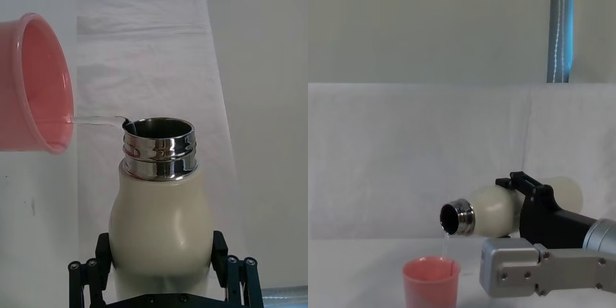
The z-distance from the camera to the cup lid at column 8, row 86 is 9.5 centimetres.
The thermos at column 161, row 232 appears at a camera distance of 14.0 centimetres.
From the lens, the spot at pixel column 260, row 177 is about 77.3 centimetres away.
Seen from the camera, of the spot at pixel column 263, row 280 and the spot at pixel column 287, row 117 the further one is the spot at pixel column 287, row 117.
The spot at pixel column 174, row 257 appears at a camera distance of 14.1 centimetres.
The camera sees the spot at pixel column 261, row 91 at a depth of 82.7 centimetres.
